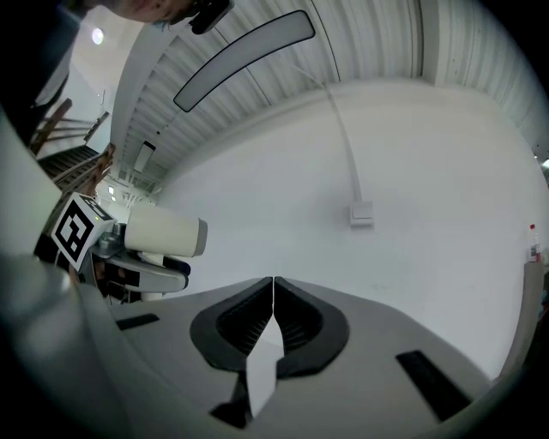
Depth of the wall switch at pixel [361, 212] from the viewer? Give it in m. 0.41 m
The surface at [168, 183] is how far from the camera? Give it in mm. 1926 mm
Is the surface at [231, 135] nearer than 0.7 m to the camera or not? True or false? false
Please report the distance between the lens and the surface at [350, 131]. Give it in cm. 57 cm
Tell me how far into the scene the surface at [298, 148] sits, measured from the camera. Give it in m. 0.70 m
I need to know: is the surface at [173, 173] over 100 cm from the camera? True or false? true
